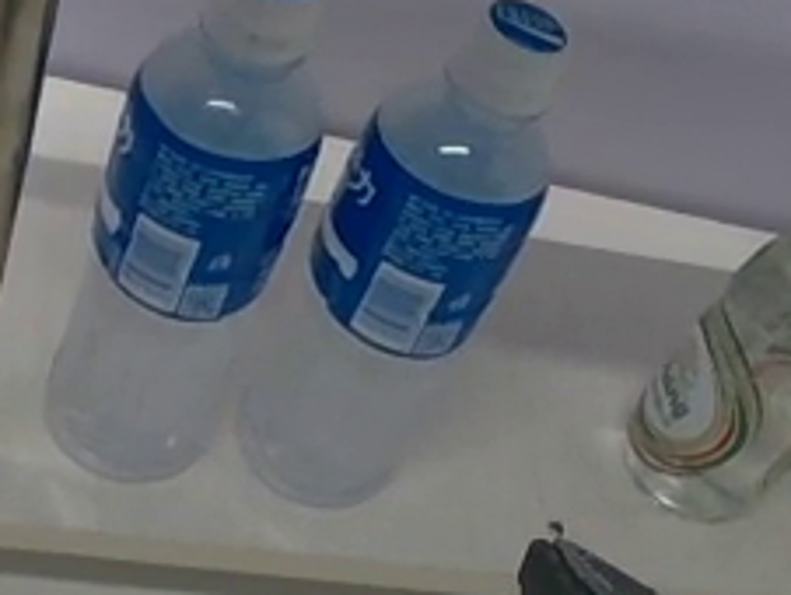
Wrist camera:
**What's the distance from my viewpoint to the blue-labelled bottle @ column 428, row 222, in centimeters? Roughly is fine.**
42 centimeters

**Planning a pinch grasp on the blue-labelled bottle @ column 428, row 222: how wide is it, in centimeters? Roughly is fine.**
6 centimeters

